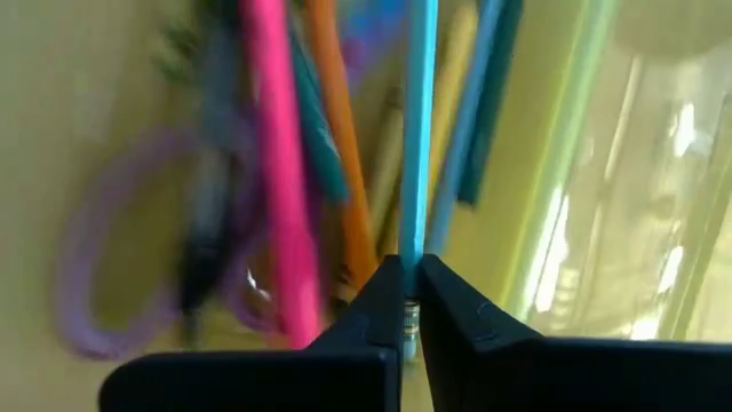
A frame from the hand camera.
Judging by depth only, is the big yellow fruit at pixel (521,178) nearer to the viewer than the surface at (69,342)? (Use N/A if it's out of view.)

N/A

